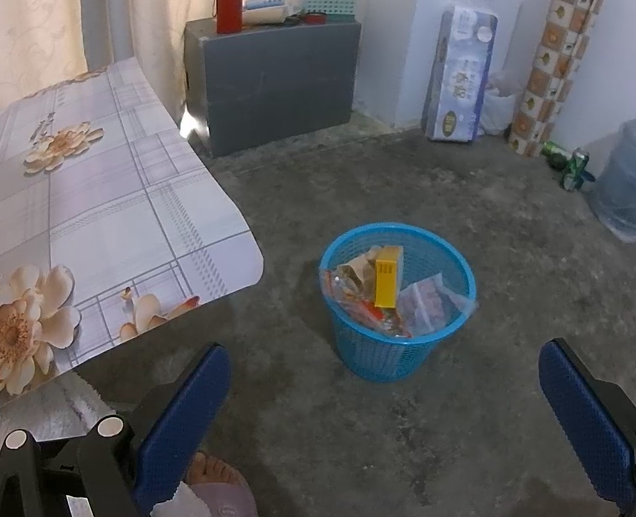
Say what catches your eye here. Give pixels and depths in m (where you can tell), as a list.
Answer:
- concrete floor (501, 267): 0.864 m
- lilac slipper (237, 506): 0.442 m
- blue basket (398, 299): 0.538 m
- clear plastic bag (429, 305)

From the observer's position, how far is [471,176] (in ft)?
3.76

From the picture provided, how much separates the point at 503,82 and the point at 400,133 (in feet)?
1.69

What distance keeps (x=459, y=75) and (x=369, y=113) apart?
38.1 centimetres

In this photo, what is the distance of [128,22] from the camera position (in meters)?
0.86

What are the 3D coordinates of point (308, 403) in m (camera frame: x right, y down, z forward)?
(-0.022, 0.249, 0.631)

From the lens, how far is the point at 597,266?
87.6 cm

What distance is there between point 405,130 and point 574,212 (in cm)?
67.7

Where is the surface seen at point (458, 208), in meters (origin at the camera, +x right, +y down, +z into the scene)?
(0.393, -0.140, 1.022)

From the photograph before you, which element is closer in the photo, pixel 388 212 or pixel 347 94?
pixel 388 212

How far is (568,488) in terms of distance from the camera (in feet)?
1.59

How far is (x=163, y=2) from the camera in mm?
885

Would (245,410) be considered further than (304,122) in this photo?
No

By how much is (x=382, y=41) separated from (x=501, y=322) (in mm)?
1011

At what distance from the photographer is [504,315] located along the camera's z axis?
0.76 metres

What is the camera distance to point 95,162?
0.34m

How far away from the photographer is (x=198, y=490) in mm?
447
